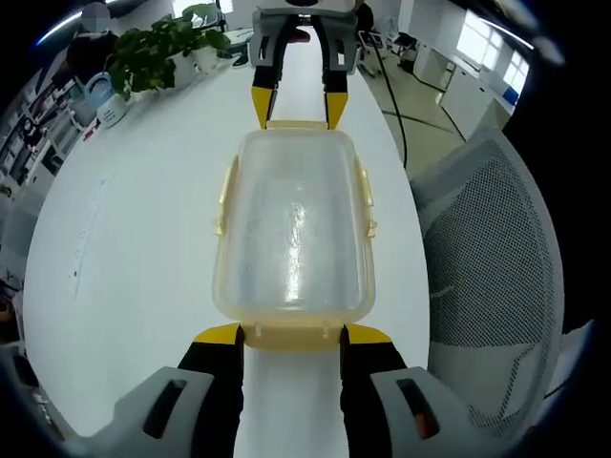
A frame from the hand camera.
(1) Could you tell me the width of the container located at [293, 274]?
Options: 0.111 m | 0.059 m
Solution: 0.111 m
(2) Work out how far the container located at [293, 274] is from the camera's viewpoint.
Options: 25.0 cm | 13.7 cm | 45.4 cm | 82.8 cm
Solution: 13.7 cm
